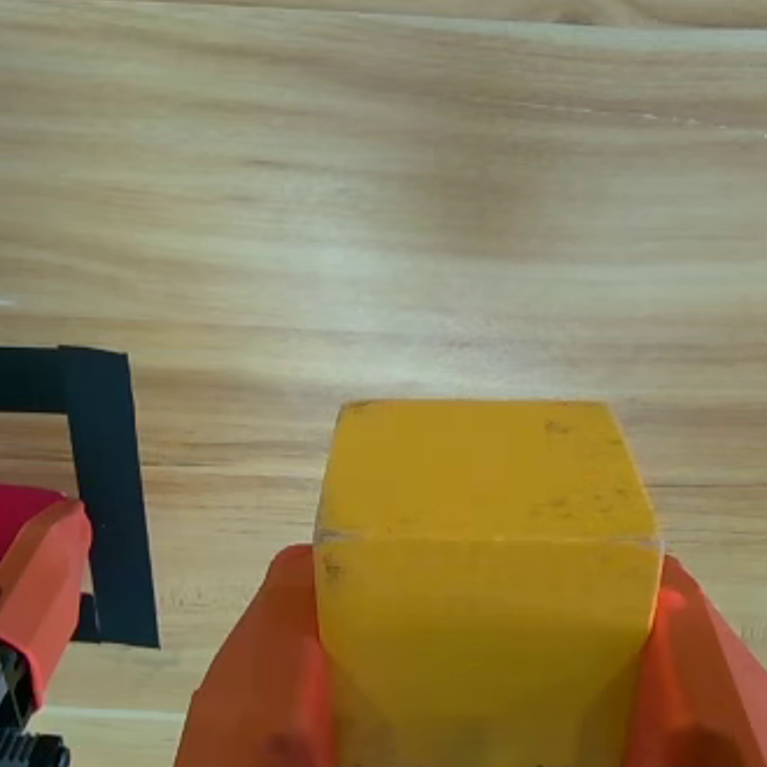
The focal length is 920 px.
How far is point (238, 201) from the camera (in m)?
0.238
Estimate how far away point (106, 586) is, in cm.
29.6
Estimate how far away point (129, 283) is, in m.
0.249
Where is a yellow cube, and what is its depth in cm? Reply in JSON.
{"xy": [488, 549], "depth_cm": 11.2}
